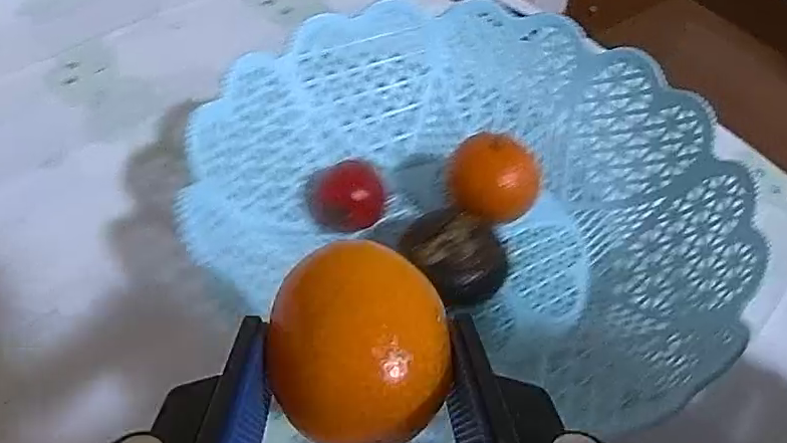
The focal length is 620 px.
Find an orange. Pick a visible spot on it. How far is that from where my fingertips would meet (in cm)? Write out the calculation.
Where the fingertips would meet: at (355, 336), depth ~ 13.1 cm
Orange: at (360, 353), depth ~ 10.1 cm
Forward = object depth - fingertip depth = 10.1 - 13.1 = -3.0 cm
Right of the fingertips ~ 0.1 cm
Down from the fingertips ~ -0.5 cm
Total distance = sqrt(forward**2 + right**2 + down**2) = sqrt((-3.0)**2 + 0.1**2 + (-0.5)**2) = 3.0 cm
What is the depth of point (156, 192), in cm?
26.8
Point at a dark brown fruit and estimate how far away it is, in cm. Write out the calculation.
Location: (455, 248)
Edges: (424, 215), (494, 294)
Apparent size = sqrt((494 - 424)**2 + (294 - 215)**2) = 106 px
Actual size ~ 3.9 cm
Distance = focal length * actual size / apparent size = 620 * 3.9 / 106 = 22.8 cm
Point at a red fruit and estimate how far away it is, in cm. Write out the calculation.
Location: (349, 194)
Edges: (312, 195), (385, 195)
Apparent size = 385 - 312 = 73 px
Actual size ~ 2.9 cm
Distance = focal length * actual size / apparent size = 620 * 2.9 / 73 = 24.6 cm
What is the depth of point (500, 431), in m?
0.079
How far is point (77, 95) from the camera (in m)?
0.314
